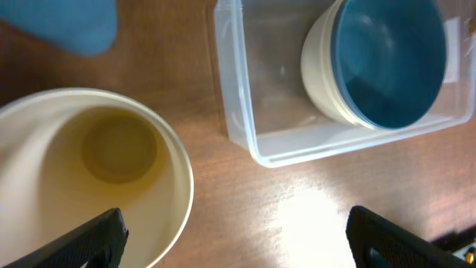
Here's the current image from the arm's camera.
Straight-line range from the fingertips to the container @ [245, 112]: 126mm.
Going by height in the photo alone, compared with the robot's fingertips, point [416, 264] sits lower.
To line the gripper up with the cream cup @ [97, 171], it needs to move 145mm left.
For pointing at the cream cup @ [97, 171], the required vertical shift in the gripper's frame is down.
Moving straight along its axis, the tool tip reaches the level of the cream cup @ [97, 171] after 133mm.
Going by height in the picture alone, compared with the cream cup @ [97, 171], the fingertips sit lower.
